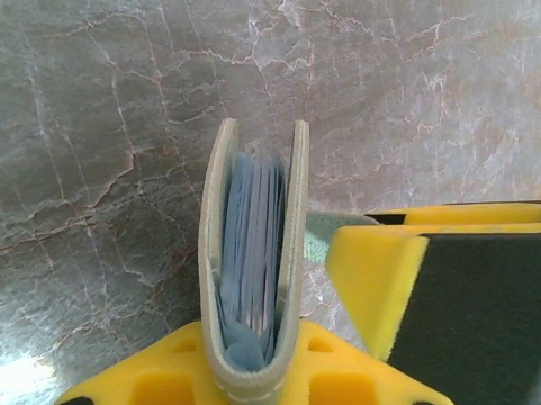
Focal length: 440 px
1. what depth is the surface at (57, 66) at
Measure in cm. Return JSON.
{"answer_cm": 10.4}
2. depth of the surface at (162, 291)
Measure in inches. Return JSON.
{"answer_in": 5.4}
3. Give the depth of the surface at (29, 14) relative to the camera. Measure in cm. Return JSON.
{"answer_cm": 9.7}
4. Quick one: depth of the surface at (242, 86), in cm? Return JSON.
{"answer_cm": 15.1}
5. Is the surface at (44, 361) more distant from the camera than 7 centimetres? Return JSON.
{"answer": true}
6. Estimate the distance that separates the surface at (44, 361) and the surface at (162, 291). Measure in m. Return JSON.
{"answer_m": 0.038}
